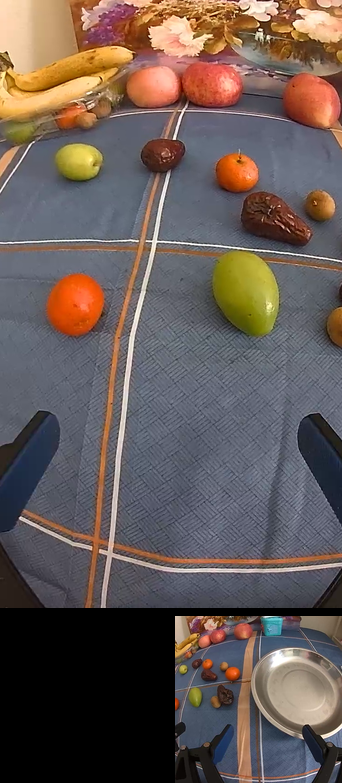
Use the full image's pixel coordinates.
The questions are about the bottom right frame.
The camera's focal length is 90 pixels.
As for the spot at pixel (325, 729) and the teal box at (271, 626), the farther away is the teal box at (271, 626).
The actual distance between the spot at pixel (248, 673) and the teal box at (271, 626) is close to 0.230 m.
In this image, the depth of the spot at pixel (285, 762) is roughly 0.129 m.
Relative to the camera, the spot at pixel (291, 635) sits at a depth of 0.308 m.
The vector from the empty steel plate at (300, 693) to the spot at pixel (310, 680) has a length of 0.050 m.
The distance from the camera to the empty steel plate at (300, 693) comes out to 0.186 m.
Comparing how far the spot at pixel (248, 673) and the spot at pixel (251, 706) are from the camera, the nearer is the spot at pixel (251, 706).
